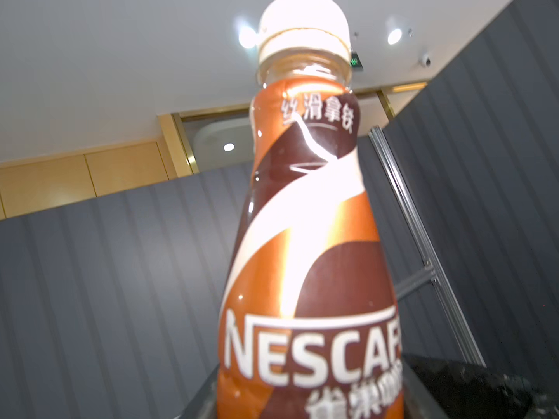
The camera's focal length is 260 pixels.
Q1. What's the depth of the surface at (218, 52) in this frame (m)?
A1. 1.733 m.

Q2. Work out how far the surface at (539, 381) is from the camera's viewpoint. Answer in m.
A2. 0.593 m.

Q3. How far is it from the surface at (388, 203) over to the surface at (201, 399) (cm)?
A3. 86.4 cm.

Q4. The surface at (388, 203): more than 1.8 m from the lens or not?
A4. Nope.

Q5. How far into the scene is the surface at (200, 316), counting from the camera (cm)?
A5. 61.2 cm.

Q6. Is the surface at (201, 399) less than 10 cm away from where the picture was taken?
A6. Yep.

